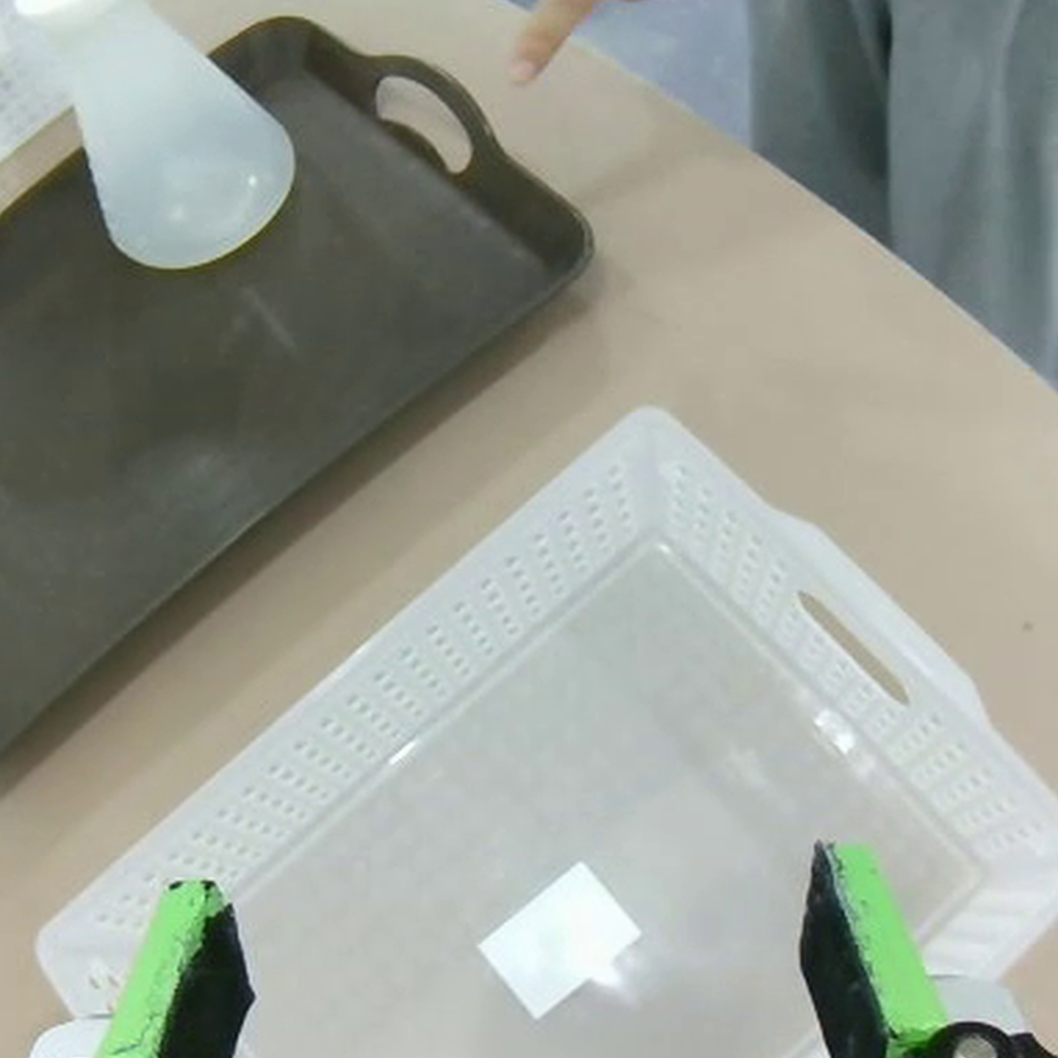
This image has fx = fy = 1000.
> Give me the range from the camera to the small white label @ (560, 943).
Somewhere near 36.3 centimeters.
> open gripper how much for the small white label @ (560, 943)?
roughly 5.1 centimeters
